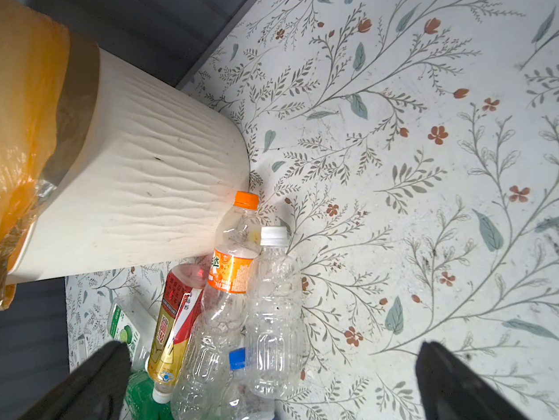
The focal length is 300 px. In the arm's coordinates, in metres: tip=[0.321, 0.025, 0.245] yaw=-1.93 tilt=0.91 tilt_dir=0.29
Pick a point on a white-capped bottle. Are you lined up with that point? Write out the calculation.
White-capped bottle: at (275, 335)
Where the gripper would land if lowered straight down: (426, 291)
Gap right in the picture ≈ -0.150 m
Gap up in the picture ≈ -0.048 m
Picture right, in the arm's axes = (cos(yaw), sin(yaw)) = (cos(-1.93), sin(-1.93)) = (-0.352, -0.936)
Picture up, in the arm's axes = (-sin(yaw), cos(yaw)) = (0.936, -0.352)
Move = gap right * picture right + gap up * picture up = -0.150 * (-0.352, -0.936) + (-0.048) * (0.936, -0.352) = (0.008, 0.157) m
Goal = tip + move = (0.321, 0.025) + (0.008, 0.157) = (0.329, 0.182) m
Distance to move = sqrt(0.008^2 + 0.157^2) = 0.157 m
Lined up (within 0.02 m)? 0.157 >= 0.02, so no
